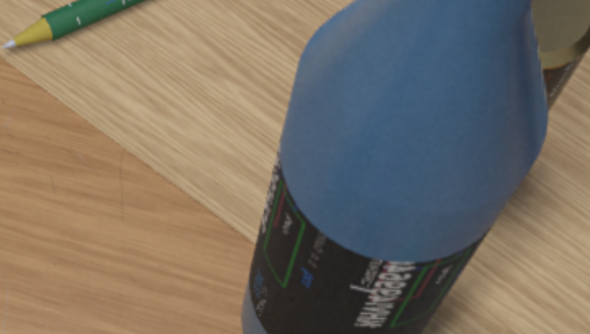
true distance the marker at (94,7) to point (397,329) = 23.8 cm.
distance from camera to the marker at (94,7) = 55.4 cm.
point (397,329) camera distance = 41.5 cm.
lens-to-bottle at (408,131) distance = 30.9 cm.
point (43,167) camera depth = 52.5 cm.
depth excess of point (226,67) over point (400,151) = 24.8 cm.
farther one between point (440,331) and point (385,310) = Point (440,331).
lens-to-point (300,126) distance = 33.4 cm.
